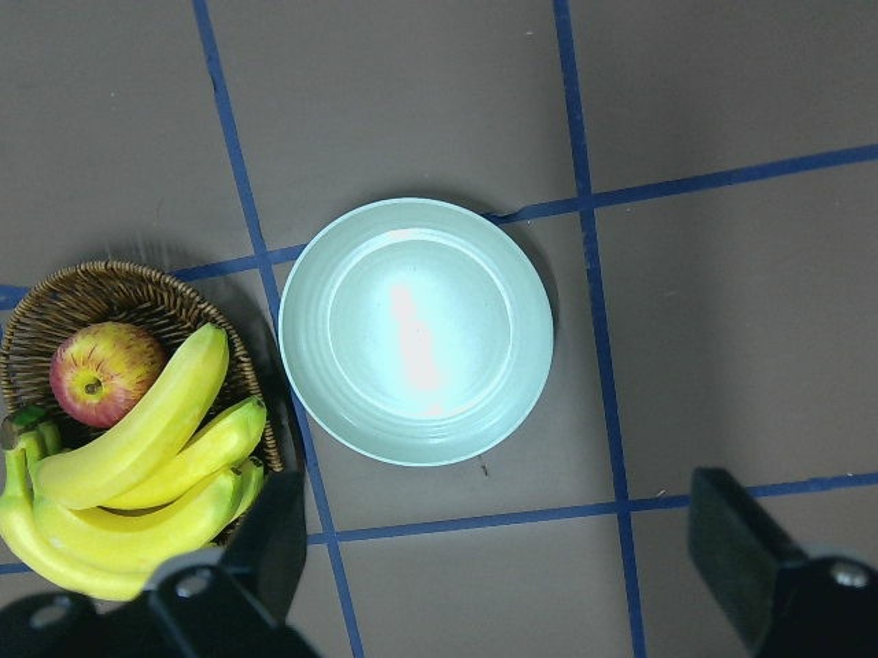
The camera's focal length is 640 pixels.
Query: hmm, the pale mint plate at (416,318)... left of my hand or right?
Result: Left.
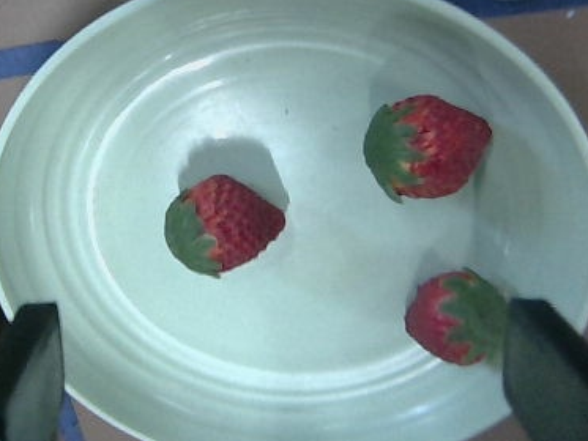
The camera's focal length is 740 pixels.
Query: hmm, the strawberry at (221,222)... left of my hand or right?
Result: Left.
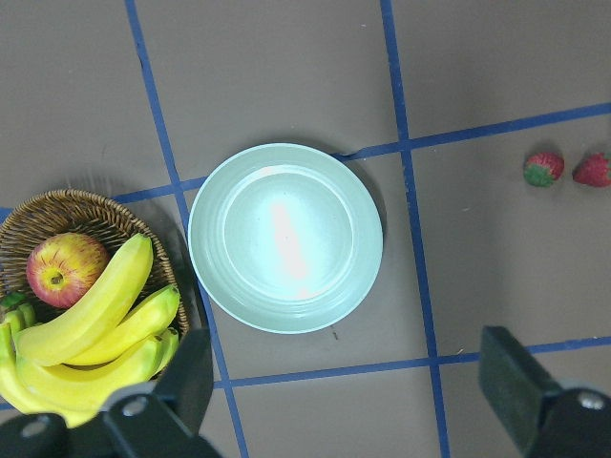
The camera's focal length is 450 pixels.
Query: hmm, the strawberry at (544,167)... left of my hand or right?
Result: Right.
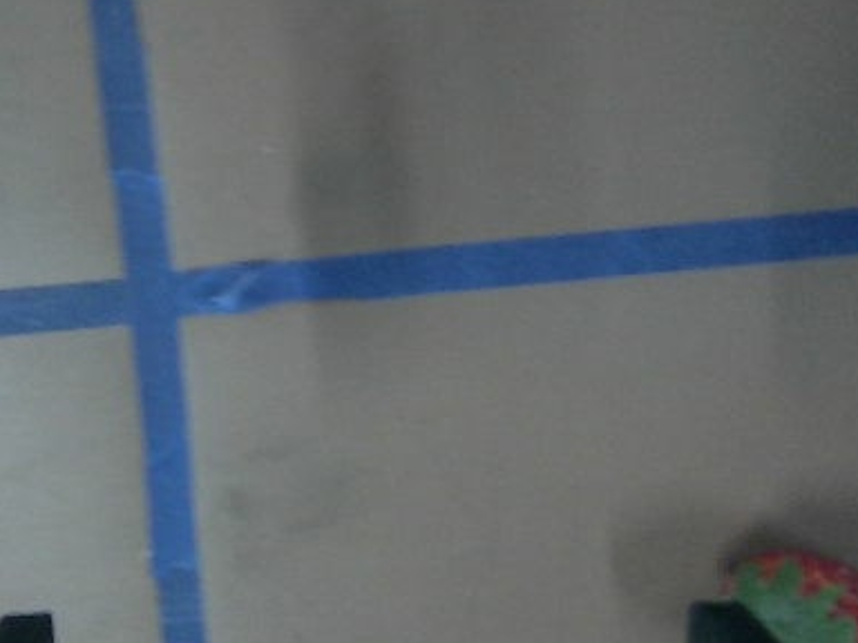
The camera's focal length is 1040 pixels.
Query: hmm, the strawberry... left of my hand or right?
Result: Right.
